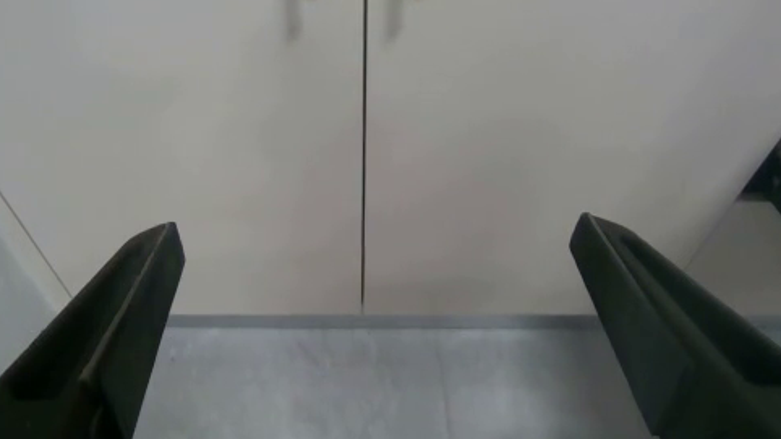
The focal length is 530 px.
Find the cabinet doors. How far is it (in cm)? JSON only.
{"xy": [472, 107], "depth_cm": 50.4}
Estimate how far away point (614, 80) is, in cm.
48.0
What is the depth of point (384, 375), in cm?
87.1
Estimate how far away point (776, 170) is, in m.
0.568
